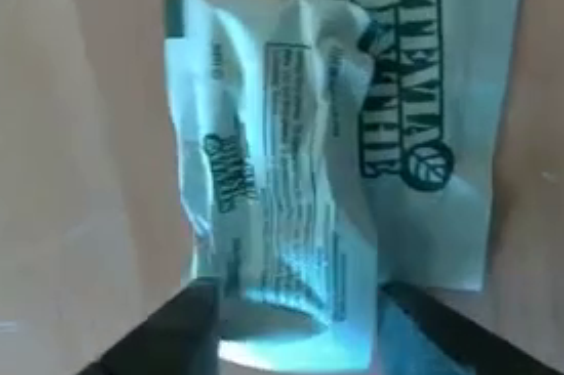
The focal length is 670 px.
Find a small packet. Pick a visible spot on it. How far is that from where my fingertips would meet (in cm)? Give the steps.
Where the fingertips would meet: pixel (312, 319), depth ≈ 11.0 cm
Small packet: pixel (267, 64), depth ≈ 8.7 cm
Ahead = object depth − fingertip depth = 8.7 − 11.0 = -2.3 cm
Right of the fingertips ≈ -0.8 cm
Down from the fingertips ≈ -3.7 cm
Distance = √(ahead² + right² + down²) = √((-2.3)² + (-0.8)² + (-3.7)²) = 4.4 cm
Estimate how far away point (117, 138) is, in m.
0.103
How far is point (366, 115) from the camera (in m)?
0.093
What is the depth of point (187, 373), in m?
0.074
